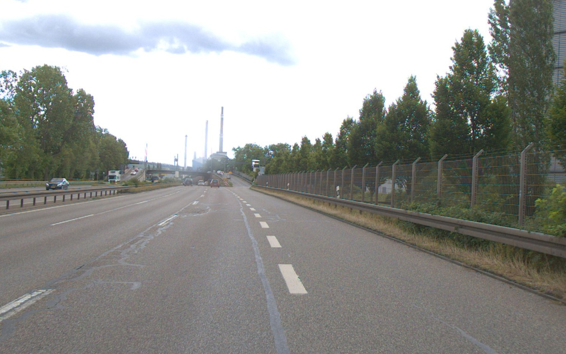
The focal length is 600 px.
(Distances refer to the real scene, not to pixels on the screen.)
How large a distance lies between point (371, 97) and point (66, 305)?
108 ft

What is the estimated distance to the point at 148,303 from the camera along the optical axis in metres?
7.48

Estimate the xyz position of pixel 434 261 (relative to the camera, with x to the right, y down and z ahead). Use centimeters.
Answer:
(300, 160, 1198)

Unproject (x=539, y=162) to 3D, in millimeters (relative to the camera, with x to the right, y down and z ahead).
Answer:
(5051, -279, 11902)

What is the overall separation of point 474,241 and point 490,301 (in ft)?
17.0

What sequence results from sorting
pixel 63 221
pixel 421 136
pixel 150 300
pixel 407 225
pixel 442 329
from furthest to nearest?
pixel 421 136, pixel 63 221, pixel 407 225, pixel 150 300, pixel 442 329

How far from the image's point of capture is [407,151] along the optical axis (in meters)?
29.4

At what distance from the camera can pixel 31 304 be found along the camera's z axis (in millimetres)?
7349

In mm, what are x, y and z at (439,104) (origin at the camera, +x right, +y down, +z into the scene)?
(5938, -2630, 22925)

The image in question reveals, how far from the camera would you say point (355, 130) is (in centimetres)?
3861

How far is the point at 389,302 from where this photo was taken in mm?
7812

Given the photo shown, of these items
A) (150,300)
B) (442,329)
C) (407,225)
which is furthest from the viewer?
(407,225)

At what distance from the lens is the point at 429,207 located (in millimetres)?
16053

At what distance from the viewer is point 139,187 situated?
6878 centimetres

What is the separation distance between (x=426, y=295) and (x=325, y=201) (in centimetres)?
2446

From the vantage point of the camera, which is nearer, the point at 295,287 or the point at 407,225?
the point at 295,287

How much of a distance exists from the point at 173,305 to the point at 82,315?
3.61ft

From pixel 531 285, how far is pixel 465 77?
14992 mm

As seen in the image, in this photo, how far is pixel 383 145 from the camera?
99.0 feet

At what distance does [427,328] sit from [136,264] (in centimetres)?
609

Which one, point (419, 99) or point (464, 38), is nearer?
point (464, 38)

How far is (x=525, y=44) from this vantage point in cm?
3723
